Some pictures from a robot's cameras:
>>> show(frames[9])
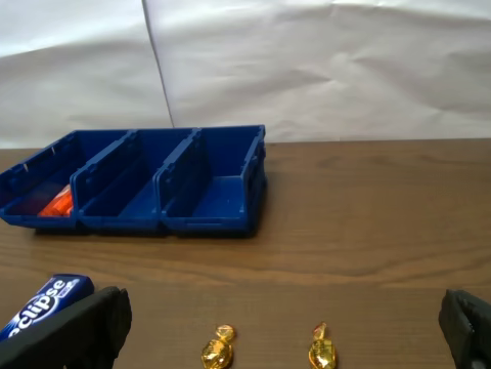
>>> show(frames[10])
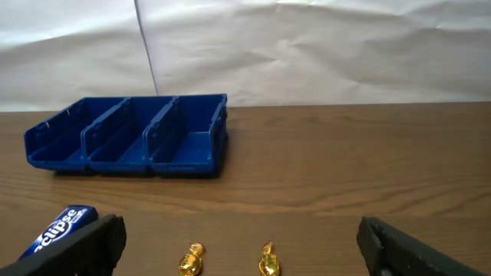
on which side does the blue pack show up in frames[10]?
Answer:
left
